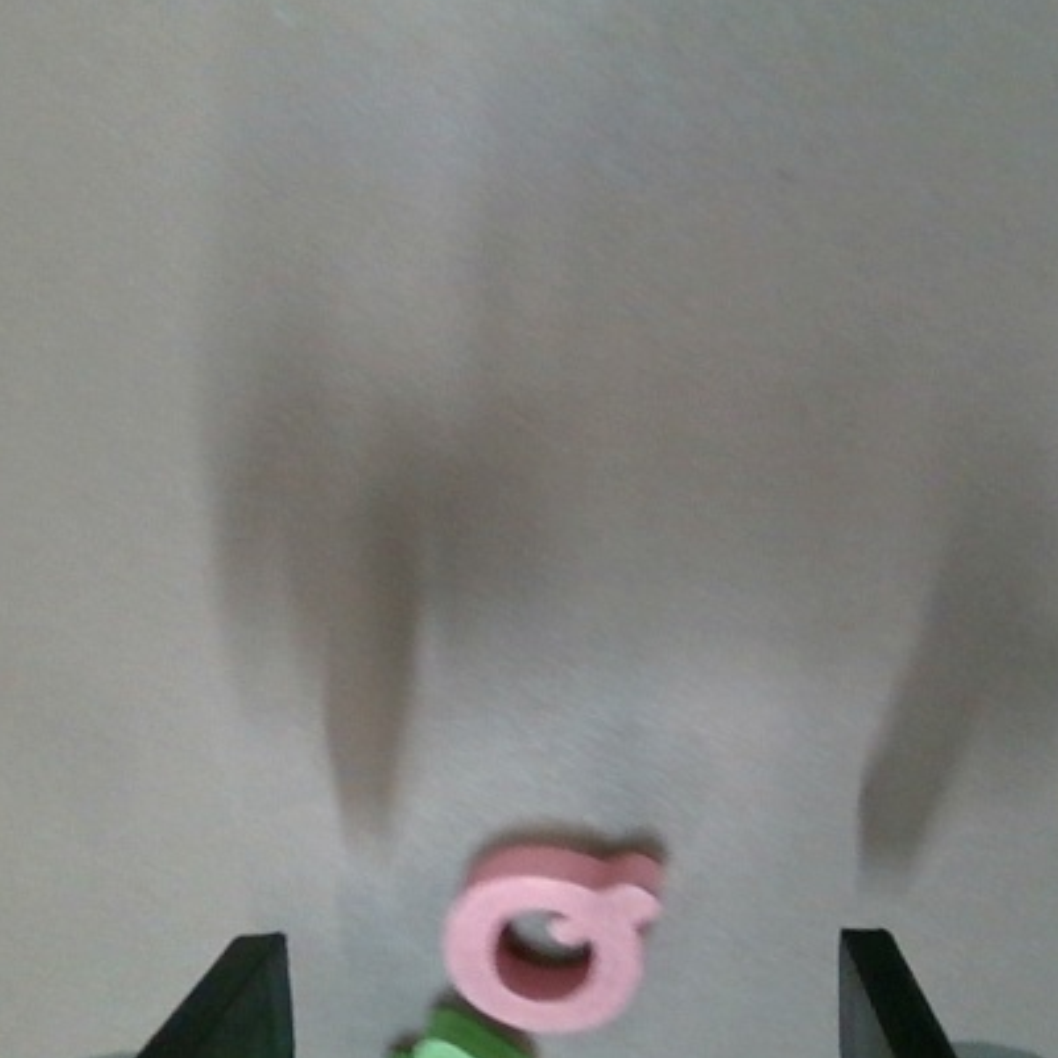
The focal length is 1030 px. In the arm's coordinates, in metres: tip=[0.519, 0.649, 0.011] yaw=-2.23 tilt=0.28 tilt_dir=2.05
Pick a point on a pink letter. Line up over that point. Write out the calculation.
Pink letter: pixel (600, 903)
Going straight down, the gripper lands at: (571, 923)
Gap right in the image ~ 0.005 m
Gap up in the image ~ 0.005 m
Image right, in the arm's axes = (cos(yaw), sin(yaw)) = (cos(-2.23), sin(-2.23)) = (-0.612, -0.790)
Image up, in the arm's axes = (-sin(yaw), cos(yaw)) = (0.790, -0.612)
Move = gap right * image right + gap up * image up = 0.005 * (-0.612, -0.790) + 0.005 * (0.790, -0.612) = (0.001, -0.007) m
Goal = tip + move = (0.519, 0.649) + (0.001, -0.007) = (0.520, 0.642) m
Length of the move = sqrt(0.001**2 + (-0.007)**2) = 0.007 m
Lined up to begin with (within 0.02 m)? 0.007 < 0.02, so yes
